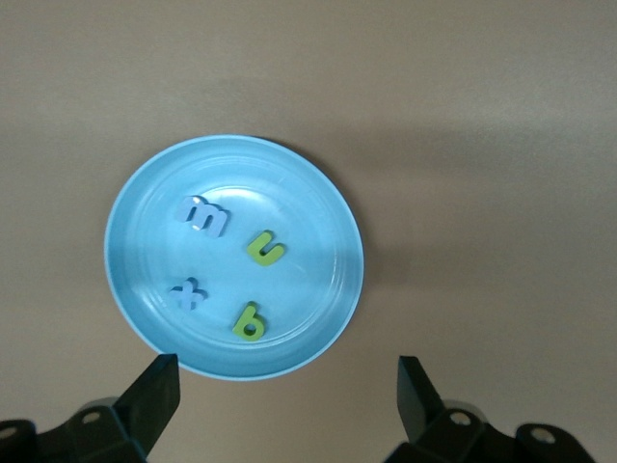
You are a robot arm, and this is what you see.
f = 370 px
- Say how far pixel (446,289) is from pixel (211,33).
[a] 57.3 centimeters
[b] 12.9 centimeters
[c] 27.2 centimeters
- c
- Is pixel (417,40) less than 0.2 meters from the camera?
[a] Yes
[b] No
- b
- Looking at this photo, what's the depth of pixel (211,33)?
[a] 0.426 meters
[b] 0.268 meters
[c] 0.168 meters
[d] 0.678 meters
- b
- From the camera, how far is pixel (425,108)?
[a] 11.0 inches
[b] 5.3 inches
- a
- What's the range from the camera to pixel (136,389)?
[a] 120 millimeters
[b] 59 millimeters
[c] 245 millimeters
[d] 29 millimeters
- a
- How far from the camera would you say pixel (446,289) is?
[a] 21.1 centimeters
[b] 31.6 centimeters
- b
